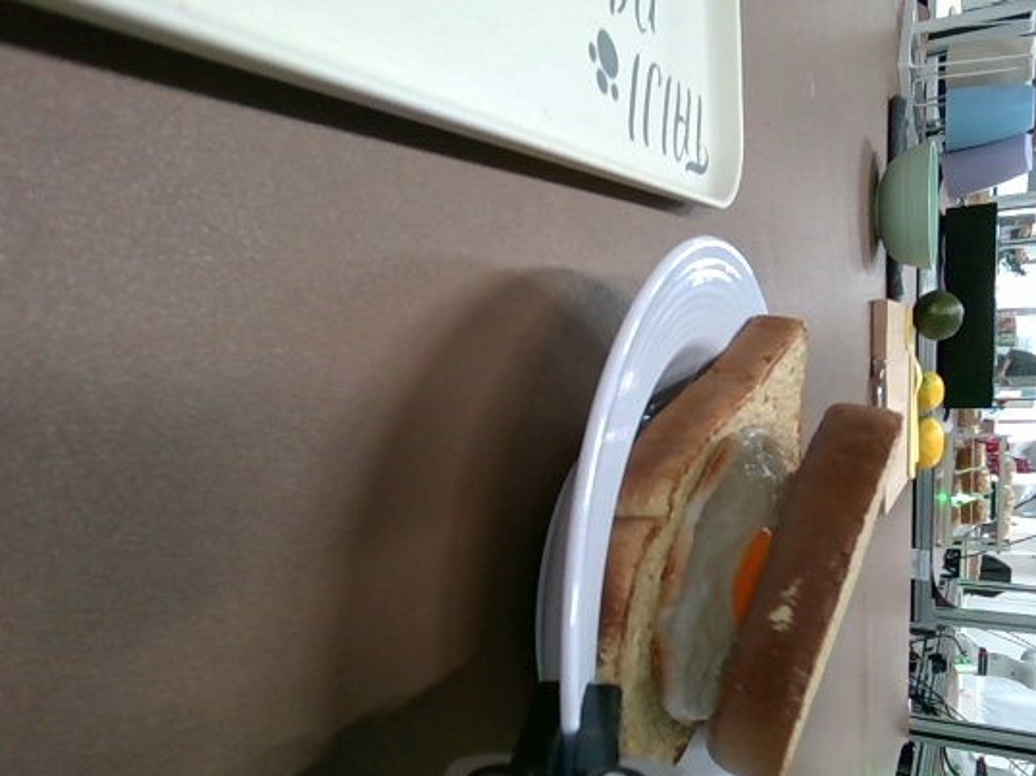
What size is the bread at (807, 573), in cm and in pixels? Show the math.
True size ≈ 9.7 cm
Endpoints: (738, 774), (866, 407)
Size in pixels = √((866 - 738)² + (774 - 407)²) = 389 px
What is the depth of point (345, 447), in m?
0.143
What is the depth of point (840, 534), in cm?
17.2
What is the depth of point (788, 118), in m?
0.448
